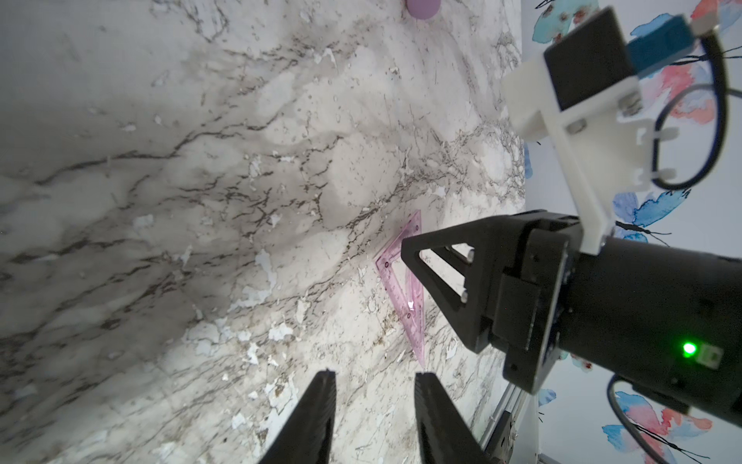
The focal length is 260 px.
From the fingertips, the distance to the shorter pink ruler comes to 125 mm.
